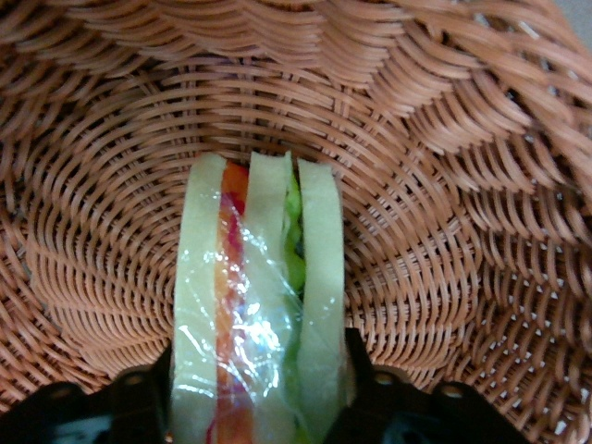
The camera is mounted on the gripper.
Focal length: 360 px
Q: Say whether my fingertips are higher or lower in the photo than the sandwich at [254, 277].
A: lower
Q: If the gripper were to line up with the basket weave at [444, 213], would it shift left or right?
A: right
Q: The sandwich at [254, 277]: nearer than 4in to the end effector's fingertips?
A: yes
